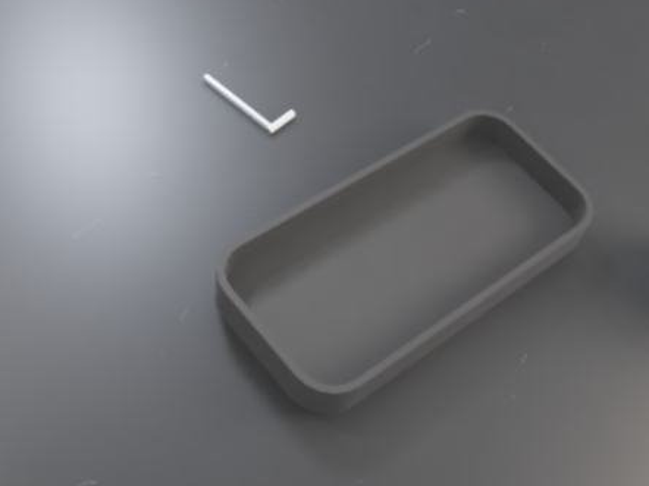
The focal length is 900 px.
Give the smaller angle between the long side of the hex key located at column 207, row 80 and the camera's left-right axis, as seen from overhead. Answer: 41 degrees
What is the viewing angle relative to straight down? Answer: 36 degrees
